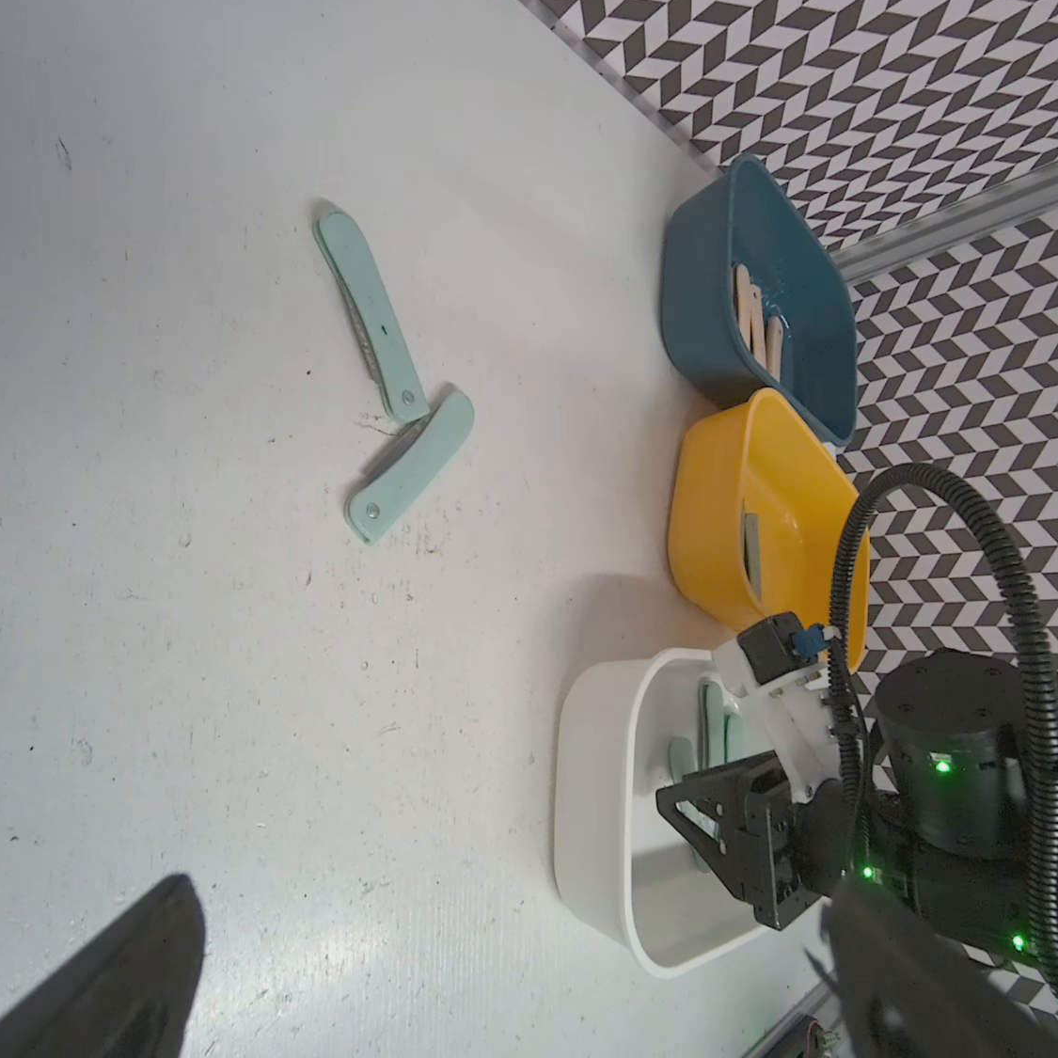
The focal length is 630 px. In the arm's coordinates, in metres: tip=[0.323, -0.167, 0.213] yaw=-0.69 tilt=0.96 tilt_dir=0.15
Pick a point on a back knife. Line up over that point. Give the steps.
Back knife: at (371, 317)
Spot straight below the gripper: (125, 757)
Error right in the picture: about 0.088 m
Error up in the picture: about 0.192 m
Picture right, in the arm's axes = (cos(yaw), sin(yaw)) = (cos(-0.69), sin(-0.69)) = (0.771, -0.637)
Picture up, in the arm's axes = (-sin(yaw), cos(yaw)) = (0.637, 0.771)
Move = error right * picture right + error up * picture up = 0.088 * (0.771, -0.637) + 0.192 * (0.637, 0.771) = (0.190, 0.092) m
New position = tip + move = (0.323, -0.167) + (0.190, 0.092) = (0.513, -0.075) m
Distance to move = sqrt(0.190^2 + 0.092^2) = 0.211 m
Lined up already (within 0.02 m)? 0.211 >= 0.02, so no
